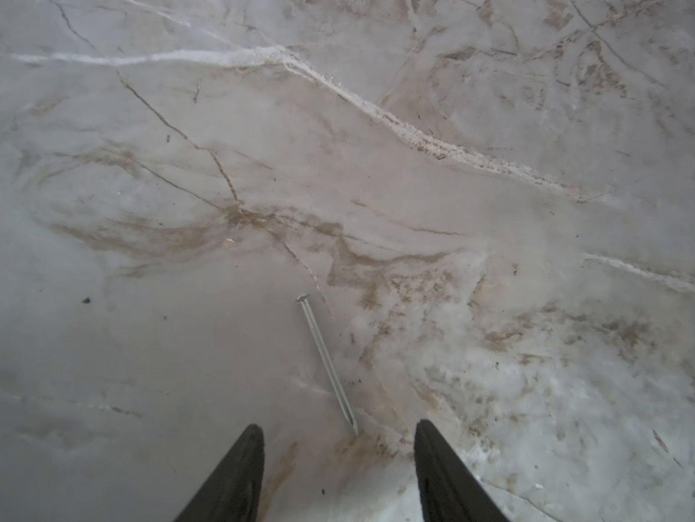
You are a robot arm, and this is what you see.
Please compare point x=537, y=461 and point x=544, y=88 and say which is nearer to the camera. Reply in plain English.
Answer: Point x=537, y=461 is closest.
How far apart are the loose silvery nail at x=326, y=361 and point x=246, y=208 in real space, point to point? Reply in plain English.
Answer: Roughly 80 mm in a straight line.
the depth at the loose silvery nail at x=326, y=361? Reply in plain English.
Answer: 129 mm from the camera.
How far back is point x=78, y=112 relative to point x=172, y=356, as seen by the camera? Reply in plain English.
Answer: It's 29 mm farther away.
